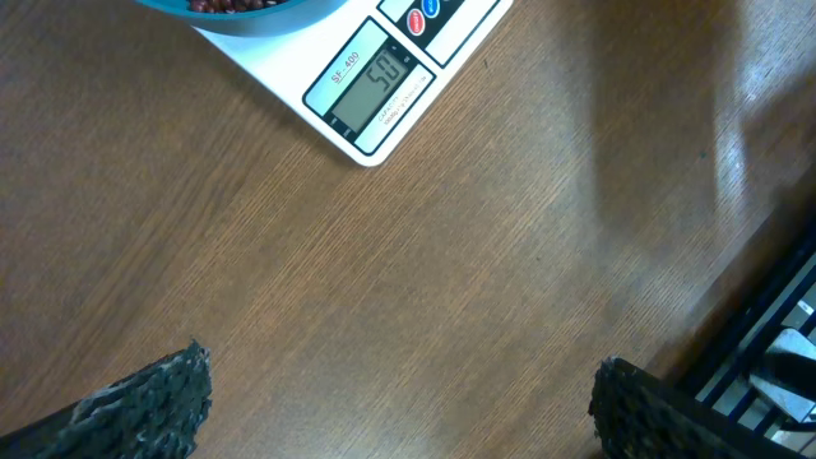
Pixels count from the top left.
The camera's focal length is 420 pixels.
> Which do the jaws come closer to, the bowl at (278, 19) or the scale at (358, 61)? Use a full sentence.
Between the scale and the bowl, the end-of-arm tool is nearest to the bowl.
